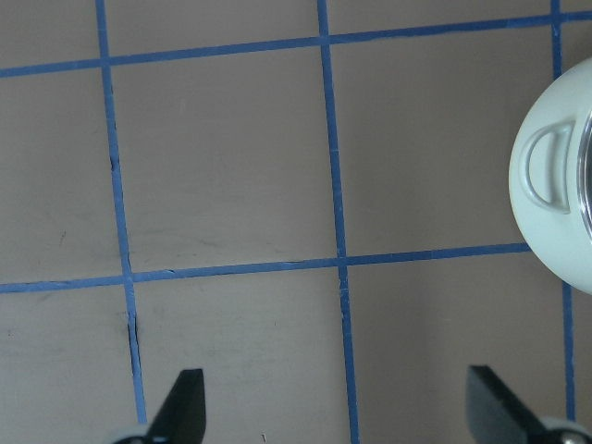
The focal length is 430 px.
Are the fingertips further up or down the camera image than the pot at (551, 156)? down
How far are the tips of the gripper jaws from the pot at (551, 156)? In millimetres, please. 289mm
